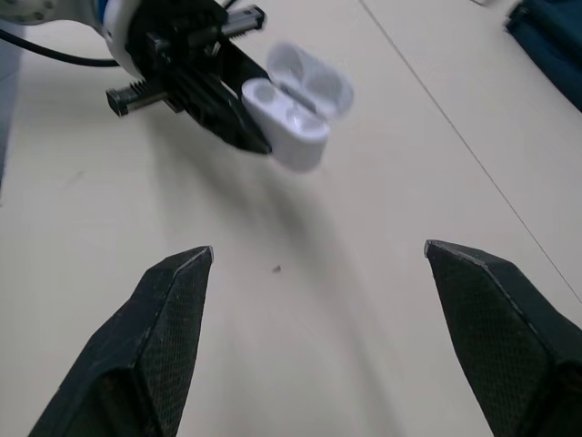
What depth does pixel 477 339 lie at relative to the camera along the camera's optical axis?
0.246 feet

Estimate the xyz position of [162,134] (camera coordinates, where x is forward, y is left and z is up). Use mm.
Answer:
(272, 100, 66)

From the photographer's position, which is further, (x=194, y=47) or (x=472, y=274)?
(x=194, y=47)

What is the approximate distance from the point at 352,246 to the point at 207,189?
0.365 feet

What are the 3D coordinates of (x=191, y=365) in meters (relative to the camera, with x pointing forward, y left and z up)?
(0.081, 0.023, -0.033)

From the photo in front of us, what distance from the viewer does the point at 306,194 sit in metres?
0.274

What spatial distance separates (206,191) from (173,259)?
17.4cm

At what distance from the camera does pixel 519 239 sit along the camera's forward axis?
30.8 centimetres

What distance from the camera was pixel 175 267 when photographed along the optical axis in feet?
0.263

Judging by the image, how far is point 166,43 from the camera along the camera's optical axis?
188 mm

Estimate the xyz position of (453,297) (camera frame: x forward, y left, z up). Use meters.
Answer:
(0.086, -0.039, -0.018)

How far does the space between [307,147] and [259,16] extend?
11.2cm

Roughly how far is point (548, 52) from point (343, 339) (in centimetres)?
52.1

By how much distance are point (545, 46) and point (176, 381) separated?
62.9cm

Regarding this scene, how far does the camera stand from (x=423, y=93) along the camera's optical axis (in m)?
0.390

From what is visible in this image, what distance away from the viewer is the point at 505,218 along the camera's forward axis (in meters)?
0.318

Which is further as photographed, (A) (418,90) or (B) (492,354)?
(A) (418,90)

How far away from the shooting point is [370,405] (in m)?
0.200

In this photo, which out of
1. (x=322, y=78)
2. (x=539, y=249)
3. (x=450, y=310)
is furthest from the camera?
(x=539, y=249)

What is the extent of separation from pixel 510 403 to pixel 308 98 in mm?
160

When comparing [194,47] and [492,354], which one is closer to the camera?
[492,354]

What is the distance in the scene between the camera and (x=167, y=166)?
260 mm

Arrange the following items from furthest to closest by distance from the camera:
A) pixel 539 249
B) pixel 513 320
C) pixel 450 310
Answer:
pixel 539 249 → pixel 450 310 → pixel 513 320
